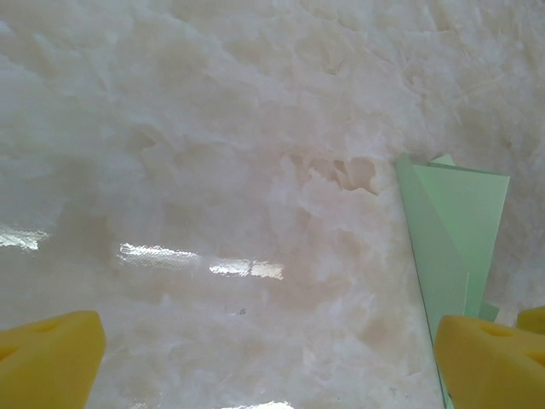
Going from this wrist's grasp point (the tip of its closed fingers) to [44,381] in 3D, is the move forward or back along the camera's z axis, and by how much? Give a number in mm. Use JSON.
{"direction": "back", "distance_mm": 23}

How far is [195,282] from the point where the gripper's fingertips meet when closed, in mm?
97

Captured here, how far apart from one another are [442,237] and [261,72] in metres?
0.168

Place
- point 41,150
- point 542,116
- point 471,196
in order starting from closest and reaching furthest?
point 41,150, point 471,196, point 542,116

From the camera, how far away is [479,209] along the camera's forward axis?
24.4 centimetres

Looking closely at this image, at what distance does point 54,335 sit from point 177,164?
0.120 metres

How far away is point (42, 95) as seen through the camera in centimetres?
15.6

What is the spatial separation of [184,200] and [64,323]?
4.19 inches

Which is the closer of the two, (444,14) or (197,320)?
(197,320)

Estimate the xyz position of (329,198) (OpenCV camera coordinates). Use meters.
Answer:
(0.042, -0.006, 0.229)

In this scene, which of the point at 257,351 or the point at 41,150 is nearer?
the point at 41,150

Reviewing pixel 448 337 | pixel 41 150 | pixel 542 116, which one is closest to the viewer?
pixel 448 337

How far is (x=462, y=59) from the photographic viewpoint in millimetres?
324

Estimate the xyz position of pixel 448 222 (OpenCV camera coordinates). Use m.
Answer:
(0.135, 0.011, 0.247)

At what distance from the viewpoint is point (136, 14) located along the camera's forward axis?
0.180 m

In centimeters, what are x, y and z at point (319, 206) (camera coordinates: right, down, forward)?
(3.5, -0.1, 22.5)

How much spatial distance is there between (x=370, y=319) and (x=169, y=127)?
18.5 centimetres

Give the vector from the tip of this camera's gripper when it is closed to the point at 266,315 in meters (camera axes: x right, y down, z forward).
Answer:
(-0.001, 0.030, 0.106)

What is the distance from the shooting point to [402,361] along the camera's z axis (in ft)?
0.810

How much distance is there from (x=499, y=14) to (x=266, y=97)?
0.330 metres

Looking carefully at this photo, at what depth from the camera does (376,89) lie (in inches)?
10.30

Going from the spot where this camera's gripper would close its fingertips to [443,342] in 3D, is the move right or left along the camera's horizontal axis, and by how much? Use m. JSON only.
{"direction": "right", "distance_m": 0.047}

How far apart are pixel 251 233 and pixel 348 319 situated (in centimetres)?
9.3

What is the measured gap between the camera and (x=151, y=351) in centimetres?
16.8

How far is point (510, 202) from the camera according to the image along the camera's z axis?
1.111ft

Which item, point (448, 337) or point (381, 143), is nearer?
point (448, 337)

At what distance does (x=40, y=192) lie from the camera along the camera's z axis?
6.00 inches
